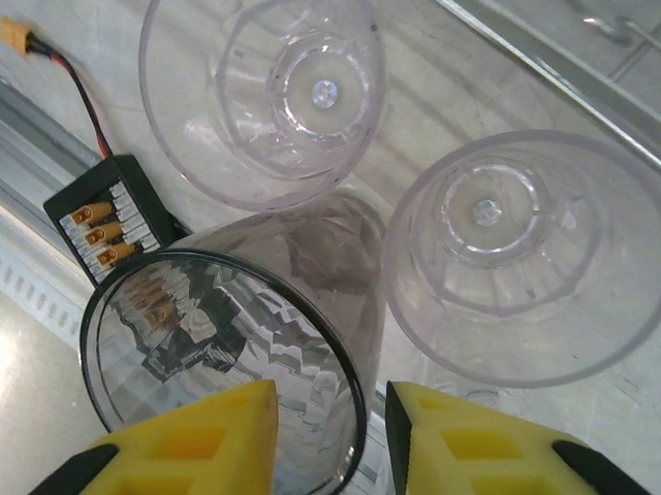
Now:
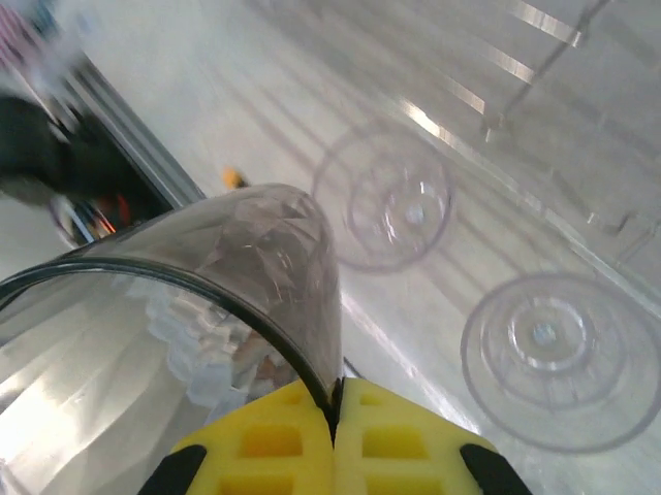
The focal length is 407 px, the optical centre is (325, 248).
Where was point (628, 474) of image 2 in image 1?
[577, 356]
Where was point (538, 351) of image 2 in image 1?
[480, 234]
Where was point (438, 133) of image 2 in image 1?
out of view
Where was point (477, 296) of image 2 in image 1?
[399, 172]
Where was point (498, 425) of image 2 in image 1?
[435, 327]
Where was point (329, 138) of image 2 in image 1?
out of view
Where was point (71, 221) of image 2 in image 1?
out of view
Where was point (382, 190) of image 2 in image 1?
[250, 29]
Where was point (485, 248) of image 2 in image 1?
[406, 101]
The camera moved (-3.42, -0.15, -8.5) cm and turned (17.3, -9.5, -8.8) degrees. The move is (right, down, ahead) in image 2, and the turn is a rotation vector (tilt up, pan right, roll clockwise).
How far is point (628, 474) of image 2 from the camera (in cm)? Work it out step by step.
In image 1: (577, 356)
Lens distortion: small
Without the rotation = (577, 356) rotated by (-17.3, 9.5, 8.8) degrees = (702, 592)
Shift in y = 592 - 474 = 118 px
Pixels from centre = 592 - 248 = 344 px
Depth = (focal length * move down - pixels from centre * move ahead) / shift = (407 * (-0.15) - 344 * (-8.5)) / 118 = (-61.05 - (-2924)) / 118 = 2862.95 / 118 = 24.3 cm
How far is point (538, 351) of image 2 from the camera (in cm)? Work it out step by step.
In image 1: (480, 234)
Lens distortion: small
Without the rotation = (480, 234) rotated by (-17.3, 9.5, 8.8) degrees = (564, 397)
Shift in y = 397 - 351 = 46 px
Pixels from centre = 397 - 248 = 149 px
Depth = (focal length * move down - pixels from centre * move ahead) / shift = (407 * (-0.15) - 149 * (-8.5)) / 46 = (-61.05 - (-1266.5)) / 46 = 1205.45 / 46 = 26.2 cm
